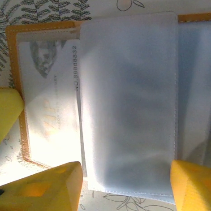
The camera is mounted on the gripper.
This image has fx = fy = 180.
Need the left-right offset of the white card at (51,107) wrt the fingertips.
left by 5.0 cm

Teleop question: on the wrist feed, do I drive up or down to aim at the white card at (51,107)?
up

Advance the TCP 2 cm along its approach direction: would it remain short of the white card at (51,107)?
yep

